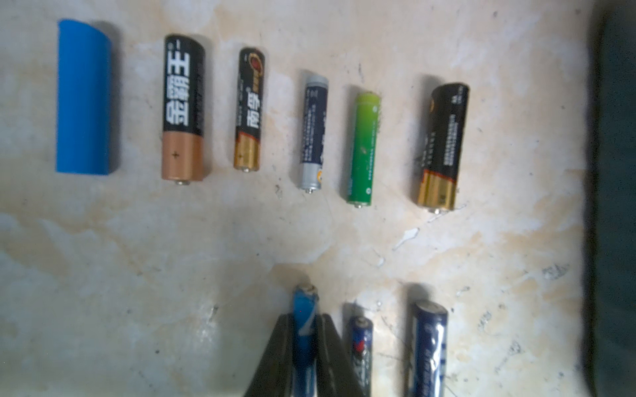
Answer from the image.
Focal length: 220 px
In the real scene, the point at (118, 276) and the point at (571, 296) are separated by 20.5 cm, point to point.
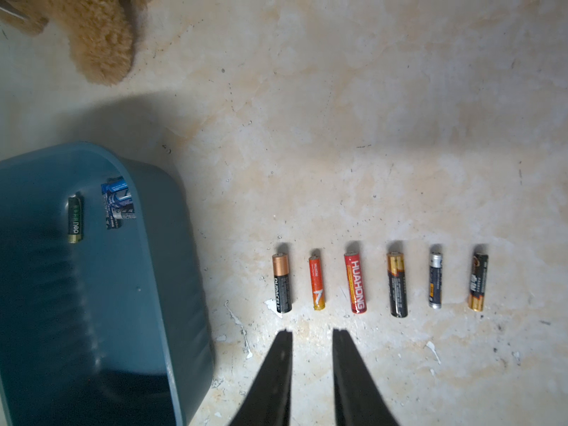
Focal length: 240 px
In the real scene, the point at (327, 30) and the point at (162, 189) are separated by 18.8 cm, point to point.
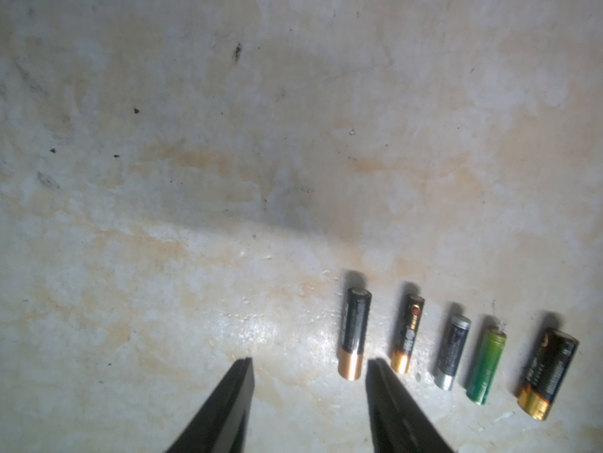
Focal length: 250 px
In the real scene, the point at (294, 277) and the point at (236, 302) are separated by 3.8 cm, point to point.
